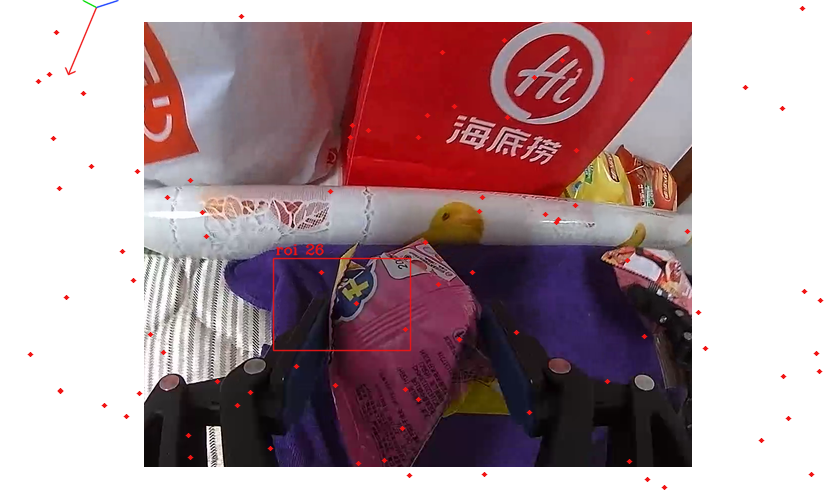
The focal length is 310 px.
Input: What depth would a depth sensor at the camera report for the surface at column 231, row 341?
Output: about 0.169 m
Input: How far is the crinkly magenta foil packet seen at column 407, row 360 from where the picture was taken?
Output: about 0.096 m
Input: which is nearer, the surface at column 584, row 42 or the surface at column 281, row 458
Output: the surface at column 281, row 458
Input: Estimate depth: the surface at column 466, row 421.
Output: about 0.185 m
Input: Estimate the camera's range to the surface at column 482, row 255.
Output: about 0.226 m
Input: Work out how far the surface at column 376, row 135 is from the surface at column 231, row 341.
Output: about 0.170 m
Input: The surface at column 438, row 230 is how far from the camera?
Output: about 0.199 m
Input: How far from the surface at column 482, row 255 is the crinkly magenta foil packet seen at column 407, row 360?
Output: about 0.143 m
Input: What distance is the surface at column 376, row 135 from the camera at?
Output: about 0.199 m
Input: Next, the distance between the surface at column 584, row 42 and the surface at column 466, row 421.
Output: about 0.260 m
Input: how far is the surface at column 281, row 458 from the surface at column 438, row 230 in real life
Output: about 0.164 m
